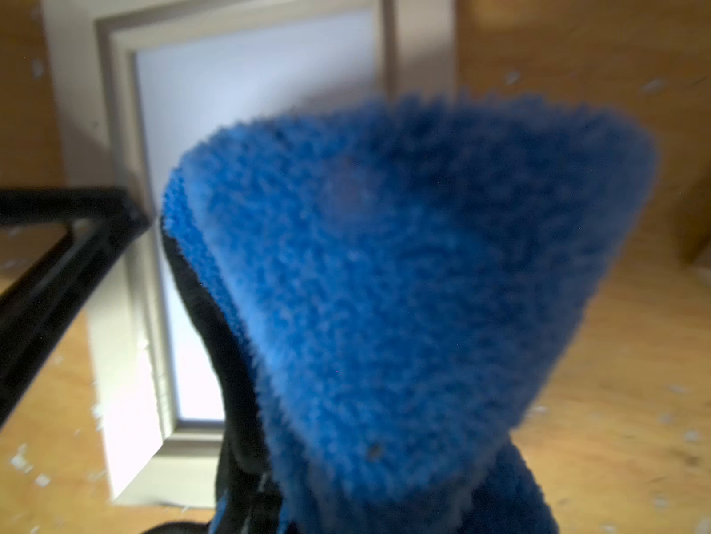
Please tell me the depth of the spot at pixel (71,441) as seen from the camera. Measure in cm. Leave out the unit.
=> 14.1
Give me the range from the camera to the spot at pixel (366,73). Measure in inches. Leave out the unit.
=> 4.4
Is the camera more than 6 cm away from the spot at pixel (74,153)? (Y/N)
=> Y
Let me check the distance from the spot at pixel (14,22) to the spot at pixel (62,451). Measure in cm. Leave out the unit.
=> 18.5
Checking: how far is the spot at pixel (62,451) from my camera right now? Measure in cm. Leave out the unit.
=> 14.3
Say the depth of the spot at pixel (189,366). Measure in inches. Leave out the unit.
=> 5.1
